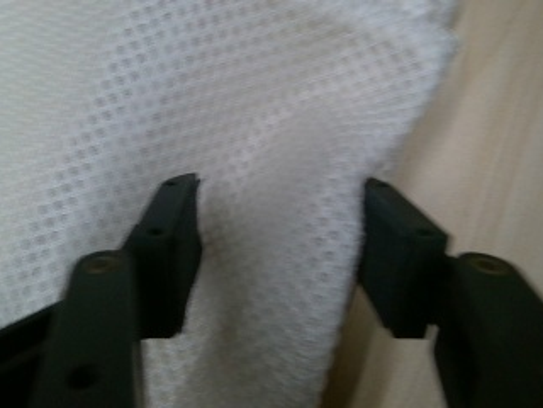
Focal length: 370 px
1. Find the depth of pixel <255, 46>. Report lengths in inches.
4.2 in
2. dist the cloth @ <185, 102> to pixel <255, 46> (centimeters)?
2.6 cm
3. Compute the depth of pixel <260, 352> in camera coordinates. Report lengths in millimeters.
95 mm
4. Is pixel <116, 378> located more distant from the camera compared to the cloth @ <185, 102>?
no
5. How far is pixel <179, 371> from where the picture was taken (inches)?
3.9 in
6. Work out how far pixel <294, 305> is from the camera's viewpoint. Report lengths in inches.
3.8 in
